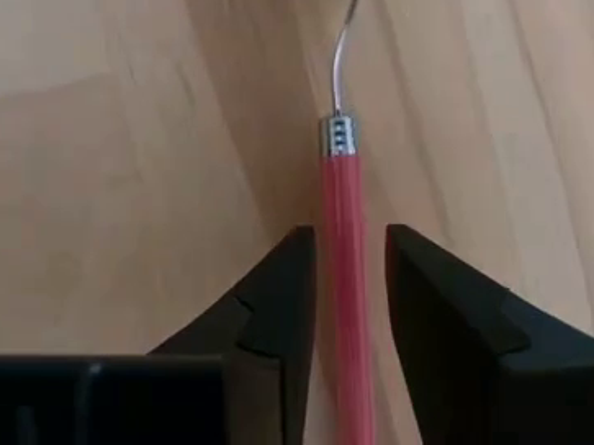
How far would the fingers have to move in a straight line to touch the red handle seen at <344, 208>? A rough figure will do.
2 cm
